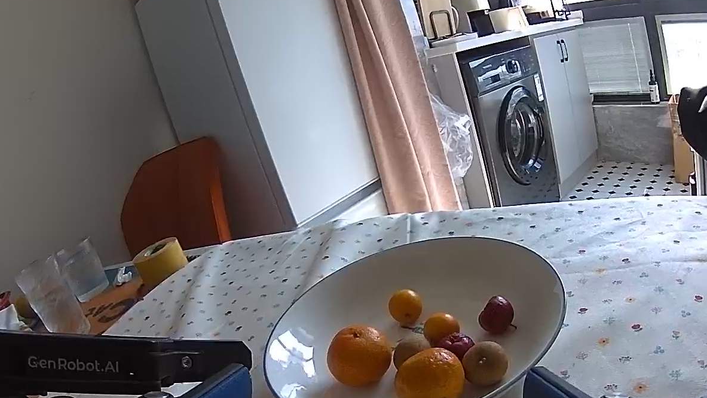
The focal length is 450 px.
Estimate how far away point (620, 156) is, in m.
2.449
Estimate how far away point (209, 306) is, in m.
0.478
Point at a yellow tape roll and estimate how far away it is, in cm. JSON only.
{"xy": [164, 257], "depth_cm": 59.6}
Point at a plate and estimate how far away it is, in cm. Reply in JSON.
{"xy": [453, 273], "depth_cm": 35.6}
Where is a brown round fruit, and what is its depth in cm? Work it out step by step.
Position in the image: (486, 359)
Endpoints: (464, 369), (507, 358)
Size in the image = sqrt((507 - 464)^2 + (369 - 358)^2) = 44 px
Physical size ≈ 2.6 cm
Depth = focal length * physical size / size in the image = 450 * 2.6 / 44 = 26.6 cm
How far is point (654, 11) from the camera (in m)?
1.884
